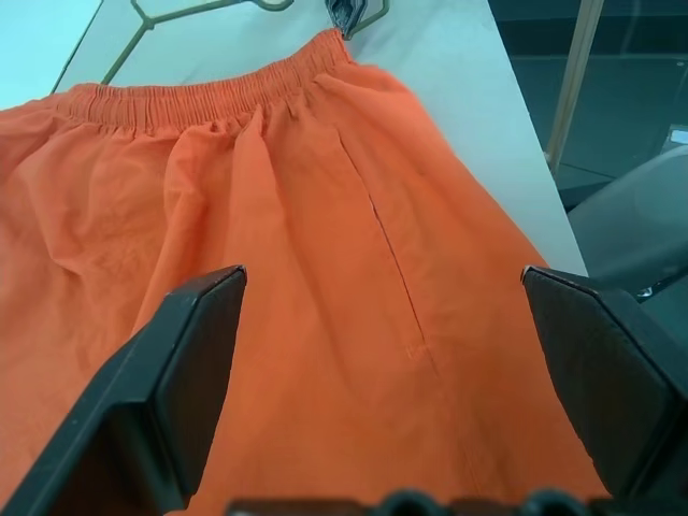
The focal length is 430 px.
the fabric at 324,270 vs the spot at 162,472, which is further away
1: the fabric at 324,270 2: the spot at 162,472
1
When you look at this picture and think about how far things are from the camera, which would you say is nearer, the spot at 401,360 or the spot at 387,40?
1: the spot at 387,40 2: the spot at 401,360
2
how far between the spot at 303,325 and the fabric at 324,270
2.8 centimetres.
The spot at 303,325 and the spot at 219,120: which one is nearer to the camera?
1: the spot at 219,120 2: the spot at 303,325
2
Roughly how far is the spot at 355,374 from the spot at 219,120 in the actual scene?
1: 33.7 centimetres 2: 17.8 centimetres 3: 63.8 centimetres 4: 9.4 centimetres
2
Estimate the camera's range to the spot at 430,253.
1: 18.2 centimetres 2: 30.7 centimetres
1
